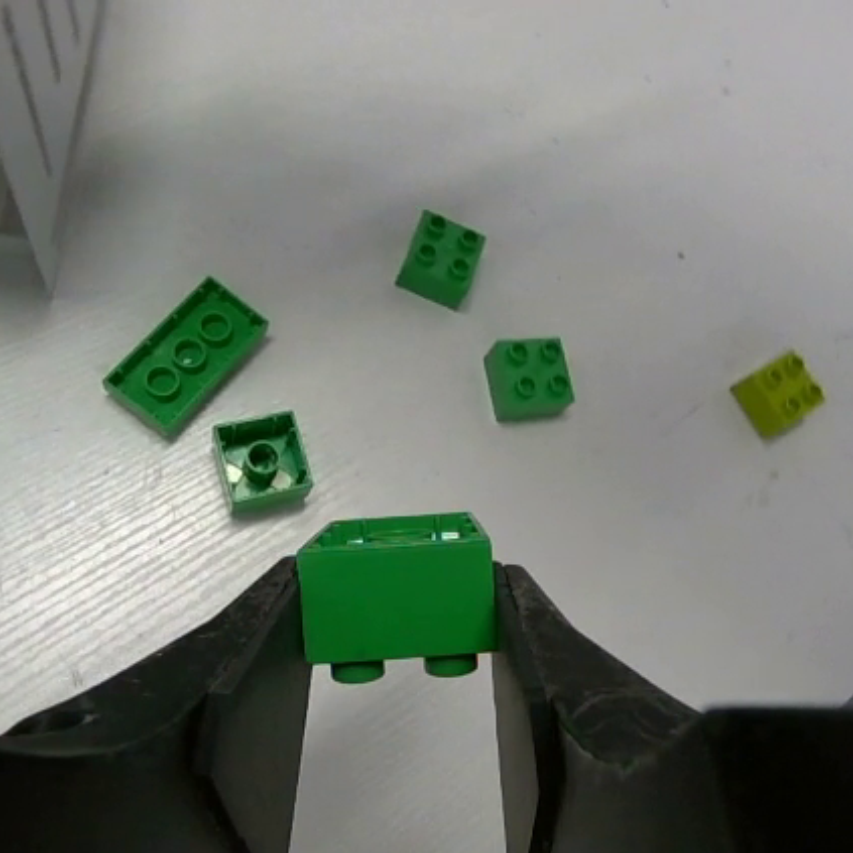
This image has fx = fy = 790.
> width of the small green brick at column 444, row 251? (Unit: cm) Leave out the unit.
3.0
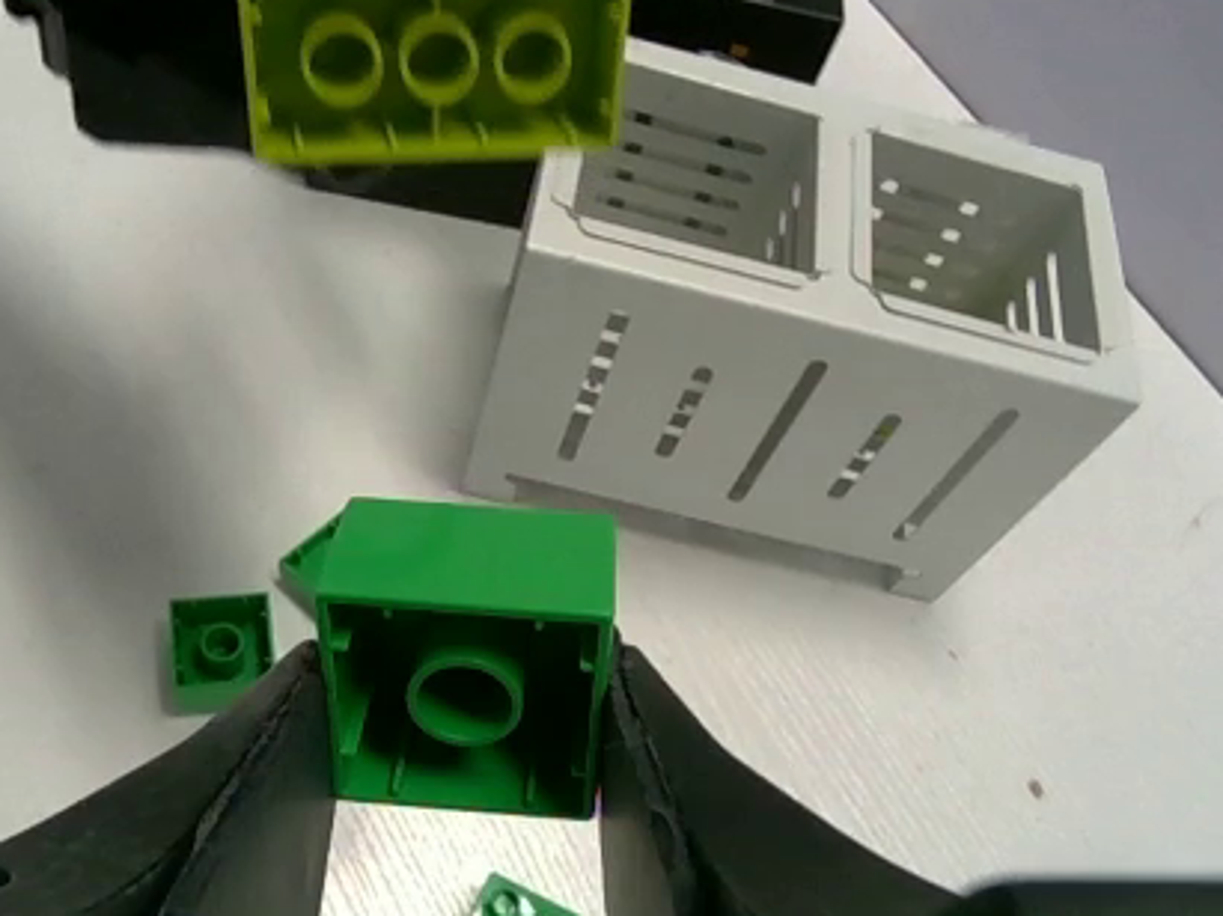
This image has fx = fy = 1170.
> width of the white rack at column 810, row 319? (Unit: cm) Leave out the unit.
18.8
